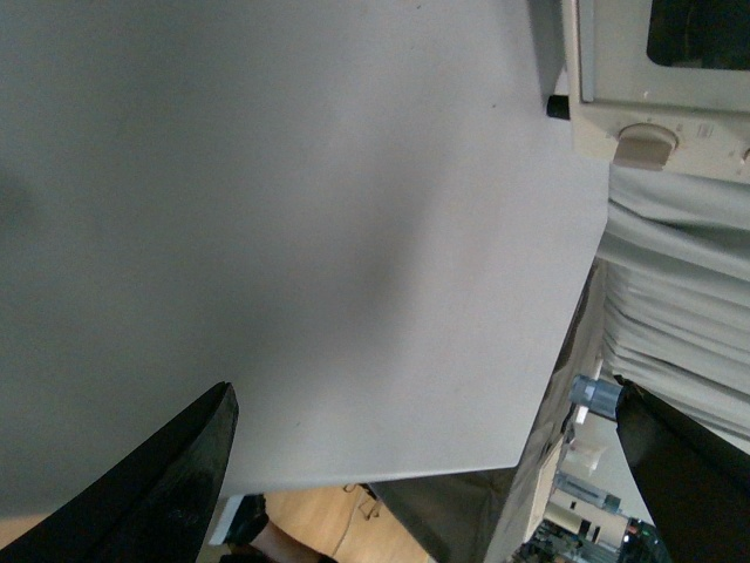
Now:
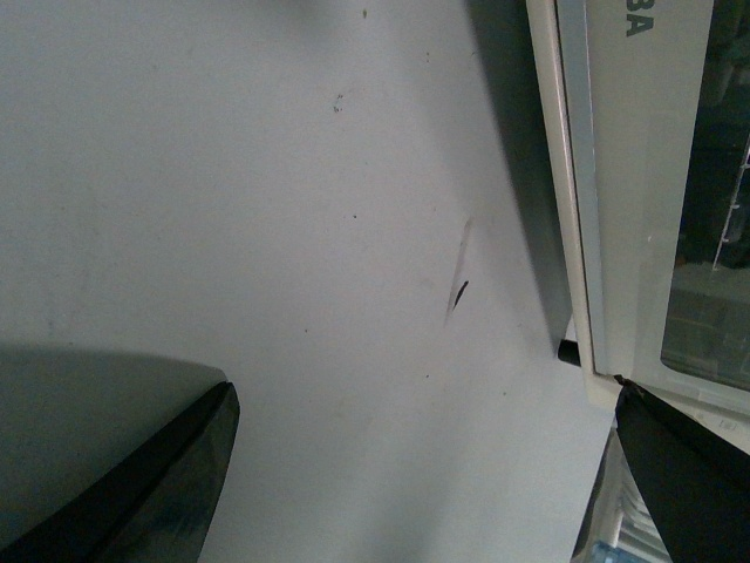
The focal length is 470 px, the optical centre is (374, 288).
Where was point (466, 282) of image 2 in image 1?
out of view
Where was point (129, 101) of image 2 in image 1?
out of view
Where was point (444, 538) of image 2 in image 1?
[442, 227]
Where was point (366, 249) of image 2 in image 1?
out of view
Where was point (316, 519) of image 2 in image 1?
[327, 90]
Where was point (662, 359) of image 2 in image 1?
[648, 55]
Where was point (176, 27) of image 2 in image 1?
out of view
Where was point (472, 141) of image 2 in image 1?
out of view
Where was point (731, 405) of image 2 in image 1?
[711, 100]
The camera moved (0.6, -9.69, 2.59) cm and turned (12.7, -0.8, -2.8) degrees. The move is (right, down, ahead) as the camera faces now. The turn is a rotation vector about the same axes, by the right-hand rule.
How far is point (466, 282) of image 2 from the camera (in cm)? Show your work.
In image 1: out of view, so can't triangulate
Depth by eye ≈ 18.6 cm
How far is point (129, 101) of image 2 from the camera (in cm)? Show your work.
In image 1: out of view, so can't triangulate
Depth by eye ≈ 7.2 cm
